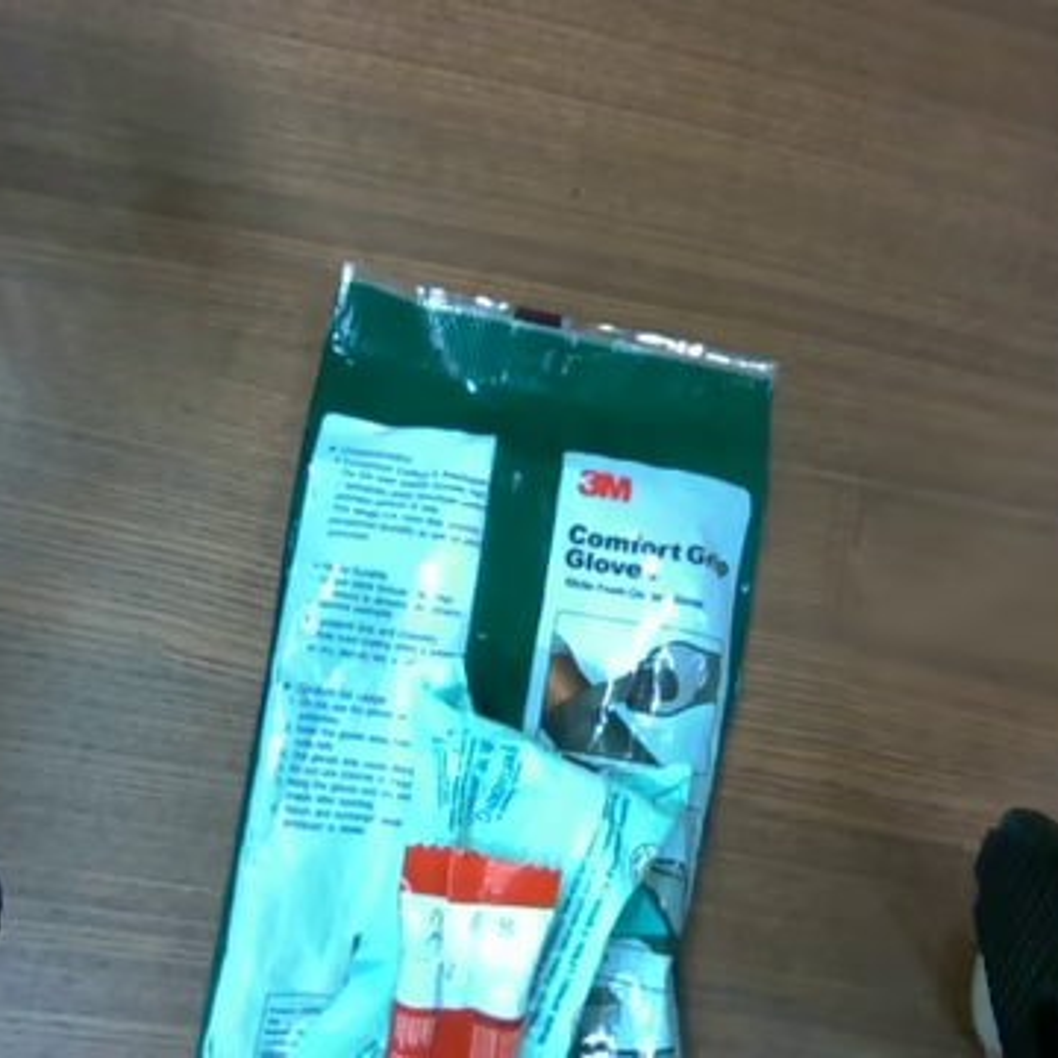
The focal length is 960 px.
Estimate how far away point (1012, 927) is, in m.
0.09
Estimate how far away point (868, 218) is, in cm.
32.1
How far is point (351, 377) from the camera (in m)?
0.28
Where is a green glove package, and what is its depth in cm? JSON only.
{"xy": [521, 562], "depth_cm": 26.9}
